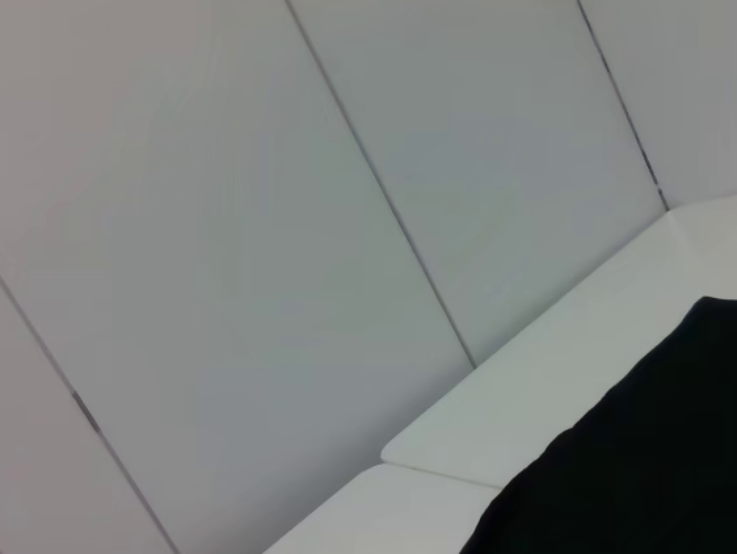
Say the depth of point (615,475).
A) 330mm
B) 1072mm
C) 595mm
C) 595mm
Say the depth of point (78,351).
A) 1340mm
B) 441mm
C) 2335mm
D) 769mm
D) 769mm
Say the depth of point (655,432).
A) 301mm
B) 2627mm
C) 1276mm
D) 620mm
D) 620mm
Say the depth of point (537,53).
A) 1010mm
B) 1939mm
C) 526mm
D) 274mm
A) 1010mm
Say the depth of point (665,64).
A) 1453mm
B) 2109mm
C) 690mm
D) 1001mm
D) 1001mm
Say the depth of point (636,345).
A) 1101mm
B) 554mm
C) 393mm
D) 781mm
D) 781mm
